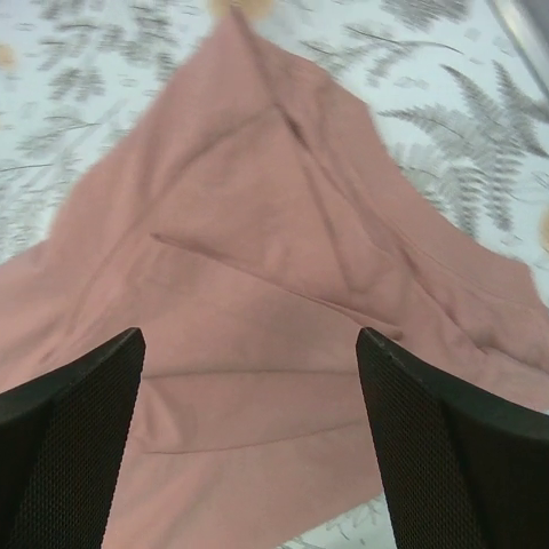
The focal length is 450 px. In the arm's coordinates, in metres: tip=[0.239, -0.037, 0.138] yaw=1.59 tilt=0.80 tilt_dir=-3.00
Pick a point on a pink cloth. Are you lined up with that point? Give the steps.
Pink cloth: at (251, 228)
Spot straight below the gripper: (279, 293)
Offset right in the image ≈ -0.017 m
Offset up in the image ≈ 0.040 m
Image right, in the arm's axes = (cos(yaw), sin(yaw)) = (cos(1.59), sin(1.59)) = (-0.019, 1.000)
Image up, in the arm's axes = (-sin(yaw), cos(yaw)) = (-1.000, -0.019)
Move = offset right × image right + offset up × image up = -0.017 × (-0.019, 1.000) + 0.040 × (-1.000, -0.019) = (-0.040, -0.018) m
New position = tip + move = (0.239, -0.037) + (-0.040, -0.018) = (0.199, -0.055) m
Length of the move = √((-0.040)² + (-0.018)²) = 0.044 m
Lined up (within 0.02 m)? 0.044 ≥ 0.02, so no
